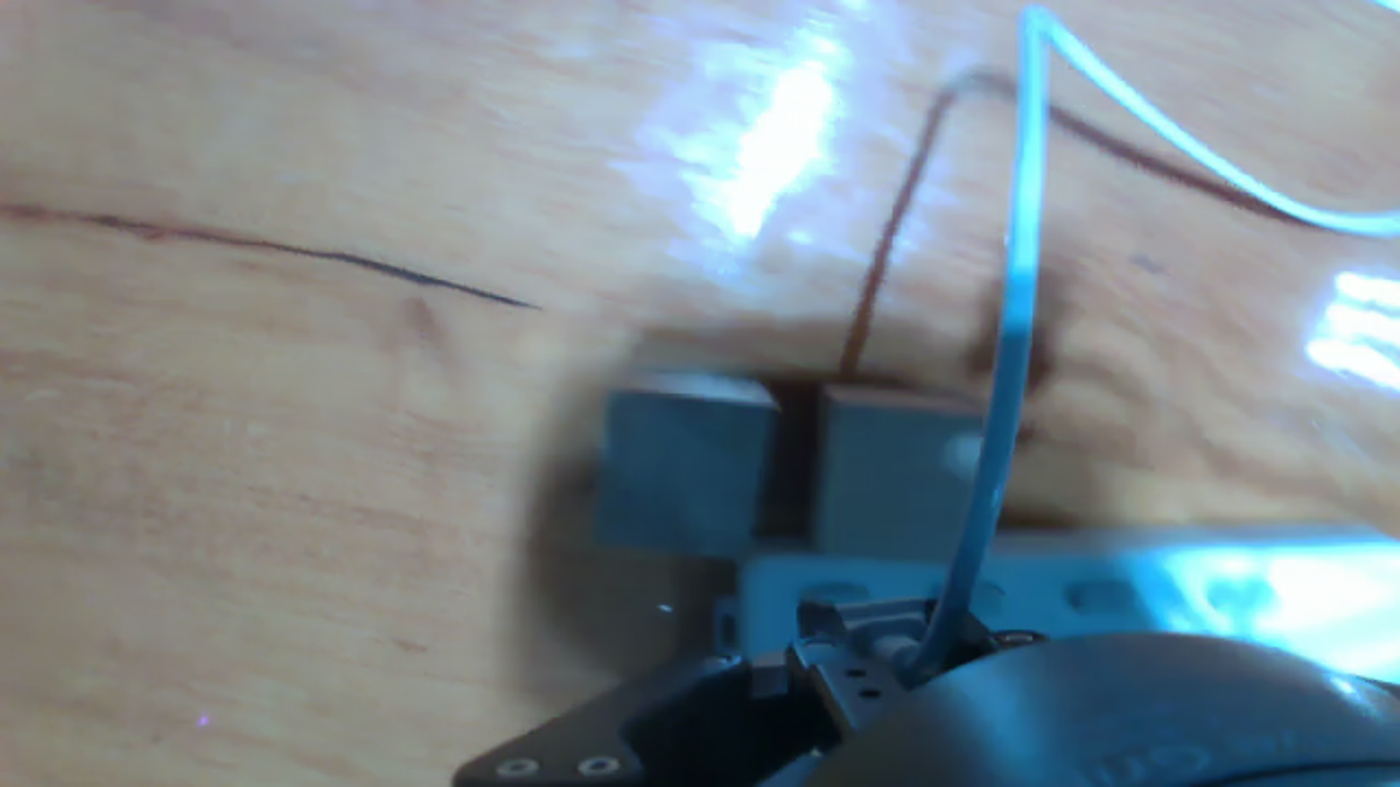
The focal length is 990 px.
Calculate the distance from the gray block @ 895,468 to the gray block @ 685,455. The straight-line distance between the gray block @ 895,468 and the gray block @ 685,455 is 2.4 in.
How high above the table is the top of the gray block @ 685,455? The top of the gray block @ 685,455 is 2.1 in above the table.
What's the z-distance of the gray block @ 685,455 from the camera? Seen from the camera, the gray block @ 685,455 lies at a depth of 11.2 in.
